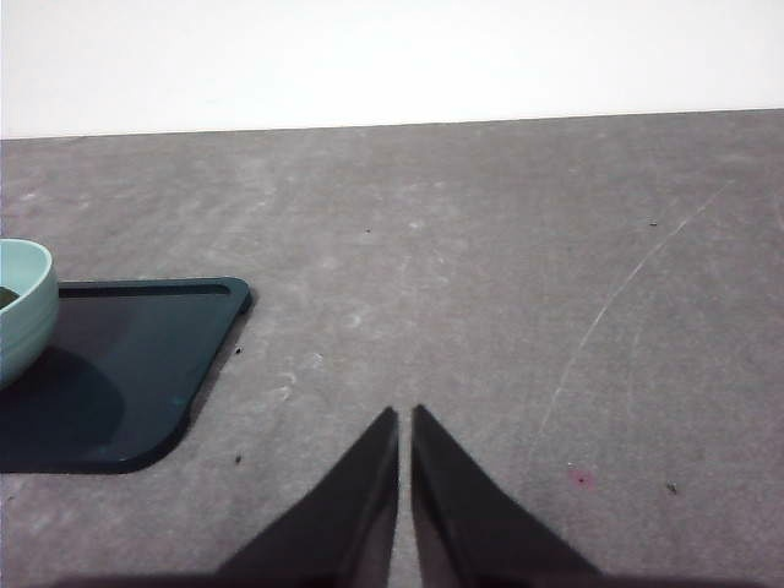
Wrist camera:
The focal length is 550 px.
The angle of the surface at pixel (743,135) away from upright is 90 deg.
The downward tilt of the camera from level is 34 deg.
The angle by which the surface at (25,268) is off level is 63 deg.
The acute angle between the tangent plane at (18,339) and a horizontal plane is 81 deg.
